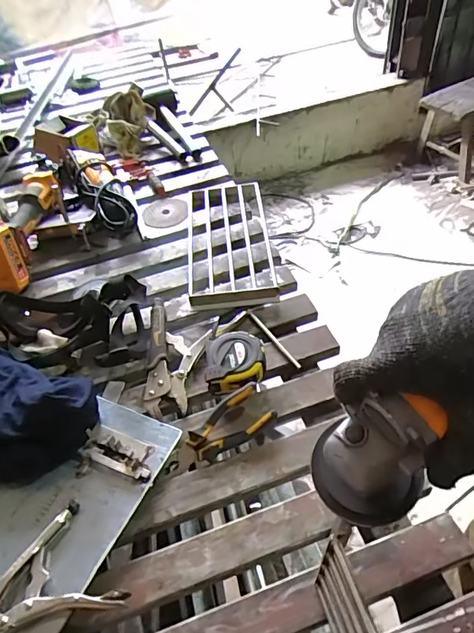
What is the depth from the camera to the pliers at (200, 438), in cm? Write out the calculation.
Edges: (172, 474), (269, 410)
Actual span parallel to the image plane ≈ 14.8 cm
Span in the image = √((269 − 172)² + (474 − 410)²) = 116 px
Focal length ≈ 450 px
Depth = focal length × actual span ÷ span in the image = 450 × 14.8 ÷ 116 = 57.4 cm
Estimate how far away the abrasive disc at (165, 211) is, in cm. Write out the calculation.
Edges: (142, 218), (188, 208)
Actual span parallel to the image plane ≈ 9.8 cm
Span in the image = √((188 − 142)² + (218 − 208)²) = 47 px
Depth = focal length × actual span ÷ span in the image = 450 × 9.8 ÷ 47 = 93.8 cm
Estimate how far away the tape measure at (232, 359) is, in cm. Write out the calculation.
Edges: (229, 332), (229, 393)
Actual span parallel to the image plane ≈ 8.7 cm
Span in the image = 393 − 332 = 61 px
Depth = focal length × actual span ÷ span in the image = 450 × 8.7 ÷ 61 = 64.2 cm
